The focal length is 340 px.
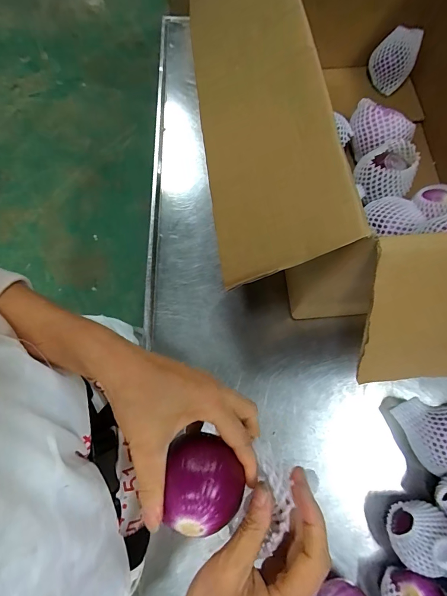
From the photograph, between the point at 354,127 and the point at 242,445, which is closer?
the point at 242,445

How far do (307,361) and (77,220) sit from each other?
1.354 metres

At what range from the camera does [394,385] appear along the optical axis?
0.502 metres

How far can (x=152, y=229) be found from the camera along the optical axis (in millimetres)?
587

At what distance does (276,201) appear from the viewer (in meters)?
0.336

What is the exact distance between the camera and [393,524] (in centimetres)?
42.5

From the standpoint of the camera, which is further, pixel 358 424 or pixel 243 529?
pixel 358 424

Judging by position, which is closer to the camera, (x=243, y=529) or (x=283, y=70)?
(x=243, y=529)

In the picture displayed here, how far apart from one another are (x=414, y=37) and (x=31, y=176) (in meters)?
1.568

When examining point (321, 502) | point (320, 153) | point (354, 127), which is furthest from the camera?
point (354, 127)

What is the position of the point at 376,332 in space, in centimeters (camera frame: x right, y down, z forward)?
(13.9, 3.1, 31.0)

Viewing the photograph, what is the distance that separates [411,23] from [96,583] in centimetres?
84.4

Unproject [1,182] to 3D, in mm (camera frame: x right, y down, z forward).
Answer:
(-1055, -548, 1624)

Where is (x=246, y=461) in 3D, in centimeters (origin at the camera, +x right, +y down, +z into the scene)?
(1.8, 12.2, 25.6)

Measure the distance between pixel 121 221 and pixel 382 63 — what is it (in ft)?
3.837

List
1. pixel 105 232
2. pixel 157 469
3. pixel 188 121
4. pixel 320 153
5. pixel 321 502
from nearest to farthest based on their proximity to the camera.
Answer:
pixel 157 469
pixel 320 153
pixel 321 502
pixel 188 121
pixel 105 232

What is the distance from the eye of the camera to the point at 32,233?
1.507 metres

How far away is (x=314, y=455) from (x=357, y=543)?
11.6 centimetres

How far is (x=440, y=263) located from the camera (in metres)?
0.284

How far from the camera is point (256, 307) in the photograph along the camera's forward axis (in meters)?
0.539

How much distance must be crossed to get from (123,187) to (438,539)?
1.571 meters

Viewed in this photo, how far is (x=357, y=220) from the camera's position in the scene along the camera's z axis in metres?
0.272

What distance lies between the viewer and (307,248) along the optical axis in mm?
300
